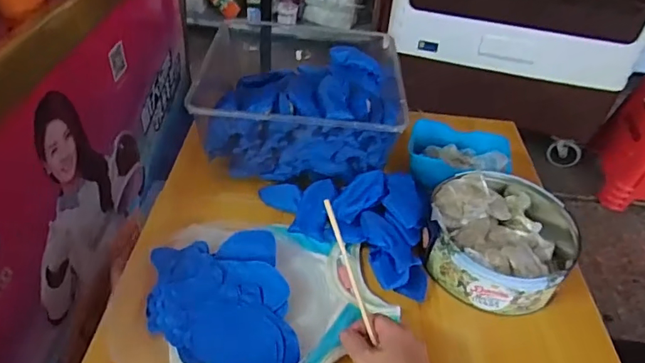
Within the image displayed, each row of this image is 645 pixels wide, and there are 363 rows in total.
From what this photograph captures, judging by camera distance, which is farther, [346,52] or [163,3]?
[163,3]

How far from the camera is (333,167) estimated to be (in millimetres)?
687

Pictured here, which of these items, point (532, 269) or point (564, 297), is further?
point (564, 297)

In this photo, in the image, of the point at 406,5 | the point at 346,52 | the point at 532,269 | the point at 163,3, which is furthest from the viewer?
the point at 406,5

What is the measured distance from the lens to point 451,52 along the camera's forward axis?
1.35 meters

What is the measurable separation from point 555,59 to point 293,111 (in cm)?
92.2

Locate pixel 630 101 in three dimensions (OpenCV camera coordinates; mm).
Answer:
(874, -226, 1394)

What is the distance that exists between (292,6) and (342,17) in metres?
0.20

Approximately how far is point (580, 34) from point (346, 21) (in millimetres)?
893

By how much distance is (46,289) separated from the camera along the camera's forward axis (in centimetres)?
69.6

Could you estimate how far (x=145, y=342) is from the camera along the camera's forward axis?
52.0cm

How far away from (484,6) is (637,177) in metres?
0.62

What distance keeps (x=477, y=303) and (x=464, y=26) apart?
91.9 cm

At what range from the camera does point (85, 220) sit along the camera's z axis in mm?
793

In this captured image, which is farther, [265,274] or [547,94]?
[547,94]

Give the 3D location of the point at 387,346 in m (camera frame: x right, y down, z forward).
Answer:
(0.062, 0.158, 0.465)

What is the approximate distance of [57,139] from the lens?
0.68m

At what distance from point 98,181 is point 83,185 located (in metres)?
0.05

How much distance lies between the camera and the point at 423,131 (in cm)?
76.5

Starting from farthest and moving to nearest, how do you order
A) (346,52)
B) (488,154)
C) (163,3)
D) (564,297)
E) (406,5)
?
(406,5)
(163,3)
(346,52)
(488,154)
(564,297)

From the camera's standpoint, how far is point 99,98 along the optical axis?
0.80 meters

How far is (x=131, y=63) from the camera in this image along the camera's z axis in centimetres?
89.0

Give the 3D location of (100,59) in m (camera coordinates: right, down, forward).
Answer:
(-0.367, -0.201, 0.788)
